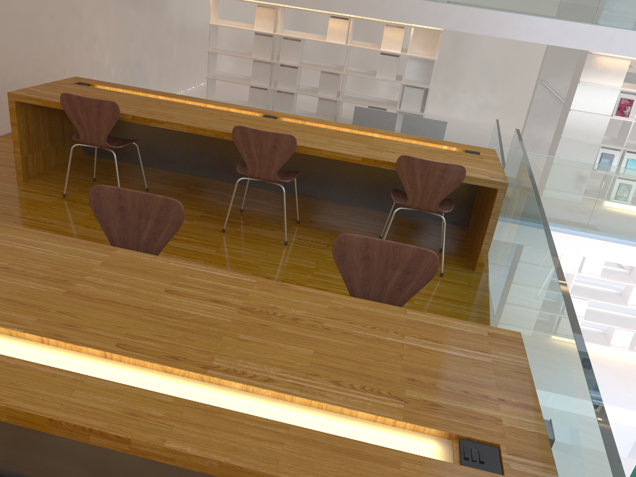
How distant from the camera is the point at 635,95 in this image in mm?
6503

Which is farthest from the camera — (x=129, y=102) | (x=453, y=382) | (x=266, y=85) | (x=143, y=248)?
(x=266, y=85)

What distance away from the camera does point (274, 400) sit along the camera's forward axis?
134 cm

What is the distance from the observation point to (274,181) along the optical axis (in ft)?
10.9

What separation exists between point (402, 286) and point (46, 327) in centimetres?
118

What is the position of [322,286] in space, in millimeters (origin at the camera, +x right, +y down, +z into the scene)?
(22, 265, 3033)

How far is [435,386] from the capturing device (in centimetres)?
144

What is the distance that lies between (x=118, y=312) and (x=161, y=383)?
1.02ft

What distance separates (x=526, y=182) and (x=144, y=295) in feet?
6.51

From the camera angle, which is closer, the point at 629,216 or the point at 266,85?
the point at 629,216

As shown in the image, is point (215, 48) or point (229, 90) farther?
point (229, 90)

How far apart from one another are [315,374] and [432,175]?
75.6 inches

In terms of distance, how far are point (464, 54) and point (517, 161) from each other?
777cm

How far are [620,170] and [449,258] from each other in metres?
3.18

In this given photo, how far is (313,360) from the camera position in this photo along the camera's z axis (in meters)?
1.47

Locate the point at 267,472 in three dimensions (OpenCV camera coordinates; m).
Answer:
(-0.10, 0.48, 1.12)

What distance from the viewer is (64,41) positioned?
246 inches

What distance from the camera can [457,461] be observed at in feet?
4.04

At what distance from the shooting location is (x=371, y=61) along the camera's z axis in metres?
10.7

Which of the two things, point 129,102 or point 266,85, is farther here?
point 266,85

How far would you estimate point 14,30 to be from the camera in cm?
544

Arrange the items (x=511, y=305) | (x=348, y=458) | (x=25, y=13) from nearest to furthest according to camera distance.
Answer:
(x=348, y=458) → (x=511, y=305) → (x=25, y=13)

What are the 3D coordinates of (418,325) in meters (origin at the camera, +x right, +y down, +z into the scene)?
(0.31, 0.27, 1.69)
